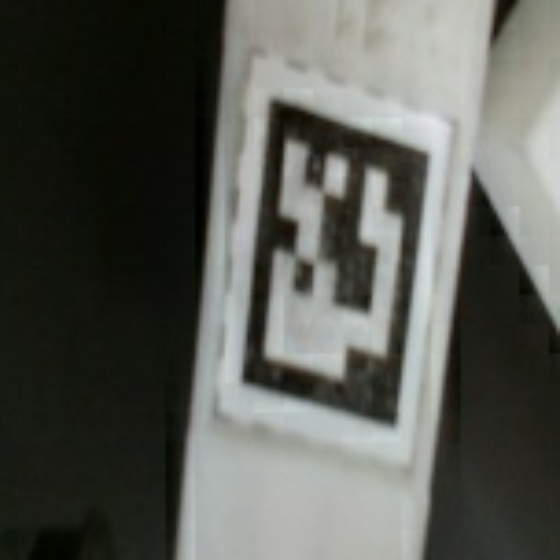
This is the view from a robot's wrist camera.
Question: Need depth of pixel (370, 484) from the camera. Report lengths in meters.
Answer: 0.074m

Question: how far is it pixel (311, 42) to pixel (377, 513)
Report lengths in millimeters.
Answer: 34mm

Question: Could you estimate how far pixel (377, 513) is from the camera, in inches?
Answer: 2.9in

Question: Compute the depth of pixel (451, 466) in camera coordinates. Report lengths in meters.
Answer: 0.105m

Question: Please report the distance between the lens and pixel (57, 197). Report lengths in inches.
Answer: 3.9in

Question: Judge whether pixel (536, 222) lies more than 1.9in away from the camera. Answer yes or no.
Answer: yes

